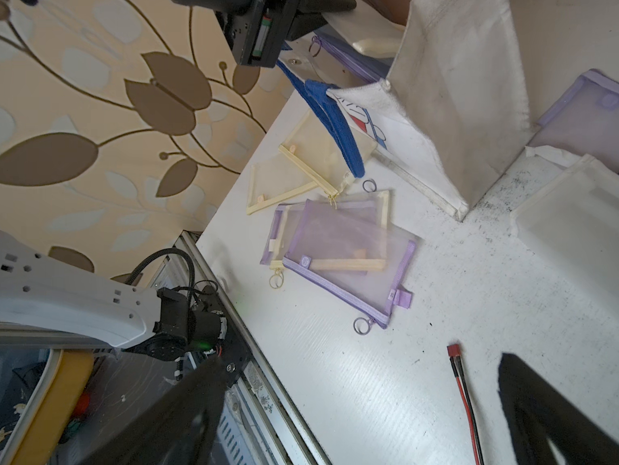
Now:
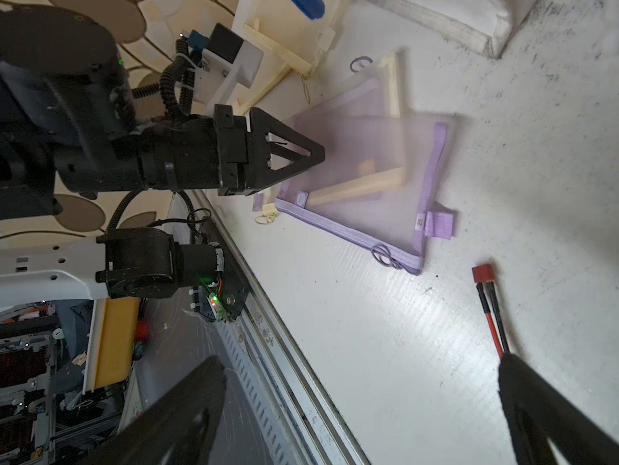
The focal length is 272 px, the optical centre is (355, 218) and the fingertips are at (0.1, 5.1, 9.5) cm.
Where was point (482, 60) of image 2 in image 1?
[452, 220]
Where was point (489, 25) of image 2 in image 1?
[457, 204]
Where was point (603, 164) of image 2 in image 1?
[514, 291]
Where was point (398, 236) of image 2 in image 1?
[375, 300]
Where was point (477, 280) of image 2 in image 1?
[450, 354]
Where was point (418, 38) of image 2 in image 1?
[413, 194]
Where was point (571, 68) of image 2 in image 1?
[498, 237]
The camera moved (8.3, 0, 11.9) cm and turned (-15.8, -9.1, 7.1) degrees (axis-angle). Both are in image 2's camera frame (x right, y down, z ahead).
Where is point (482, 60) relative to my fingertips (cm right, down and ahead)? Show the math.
In image 1: (452, 220)
Lens distortion: small, but non-square pixels can throw off triangulation
Depth by eye ≈ 20.8 cm
Right of the camera ≈ 9.7 cm
Down from the camera ≈ -11.2 cm
Offset = (right, down, depth) − fingertips = (9.7, -11.2, 20.8) − (0.1, 5.1, 9.5) = (9.6, -16.3, 11.3) cm
Between the fingers? no
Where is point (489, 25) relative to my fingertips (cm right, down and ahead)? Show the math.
In image 1: (457, 204)
Lens distortion: small, but non-square pixels can throw off triangulation
Depth by eye ≈ 20.0 cm
Right of the camera ≈ 9.9 cm
Down from the camera ≈ -13.2 cm
Offset = (right, down, depth) − fingertips = (9.9, -13.2, 20.0) − (0.1, 5.1, 9.5) = (9.8, -18.3, 10.5) cm
Between the fingers? no
